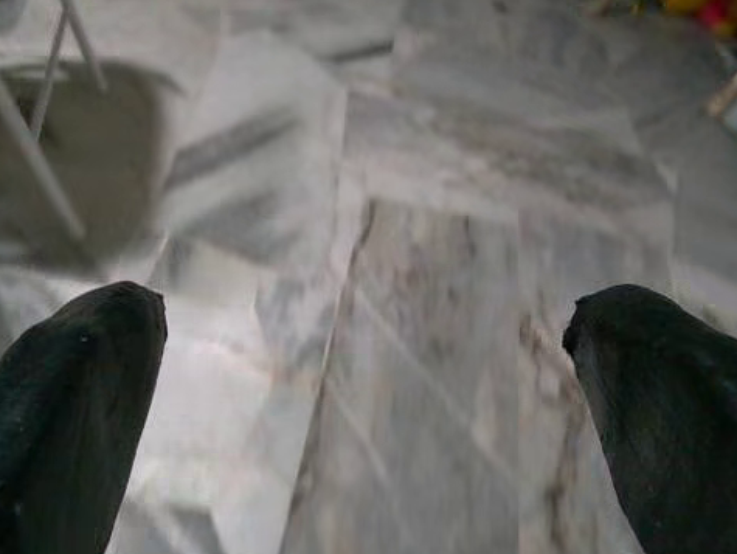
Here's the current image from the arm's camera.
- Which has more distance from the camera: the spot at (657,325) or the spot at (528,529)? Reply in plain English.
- Looks like the spot at (528,529).
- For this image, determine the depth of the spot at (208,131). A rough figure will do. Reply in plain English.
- Approximately 123 cm.
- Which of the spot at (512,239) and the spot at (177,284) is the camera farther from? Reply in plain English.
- The spot at (512,239) lies farther out.
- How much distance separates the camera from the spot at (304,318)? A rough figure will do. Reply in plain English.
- I'd say 101 cm.
